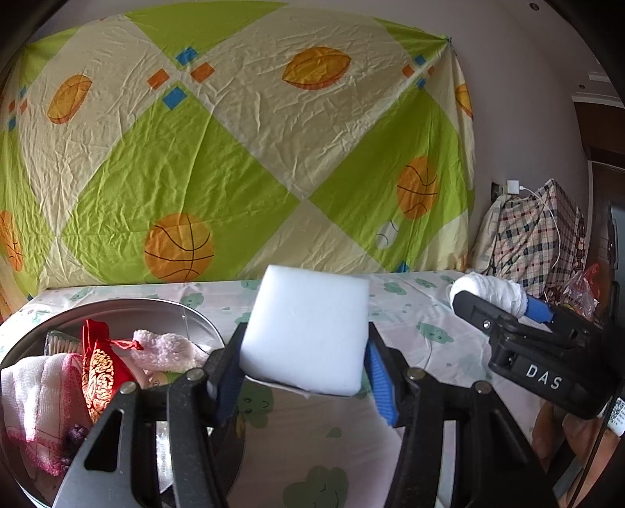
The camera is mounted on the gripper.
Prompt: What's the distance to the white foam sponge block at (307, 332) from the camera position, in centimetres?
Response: about 10.0 cm

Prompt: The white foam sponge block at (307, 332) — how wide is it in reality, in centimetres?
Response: about 5.3 cm

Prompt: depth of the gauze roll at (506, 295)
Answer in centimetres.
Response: about 13.6 cm

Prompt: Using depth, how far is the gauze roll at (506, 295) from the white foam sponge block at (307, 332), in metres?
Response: about 0.161 m

